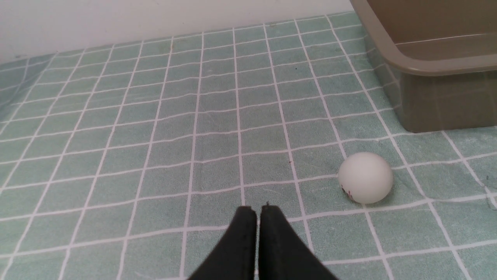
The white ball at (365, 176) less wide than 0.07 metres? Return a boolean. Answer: True
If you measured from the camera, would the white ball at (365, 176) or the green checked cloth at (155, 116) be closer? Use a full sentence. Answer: Depth-wise, of the white ball at (365, 176) and the green checked cloth at (155, 116), the nearer is the white ball.
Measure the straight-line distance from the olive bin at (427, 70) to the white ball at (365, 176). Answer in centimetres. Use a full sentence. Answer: The straight-line distance between the olive bin at (427, 70) and the white ball at (365, 176) is 8.7 centimetres.
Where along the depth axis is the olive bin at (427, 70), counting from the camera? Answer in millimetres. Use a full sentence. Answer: The camera sees the olive bin at (427, 70) at a depth of 250 millimetres.
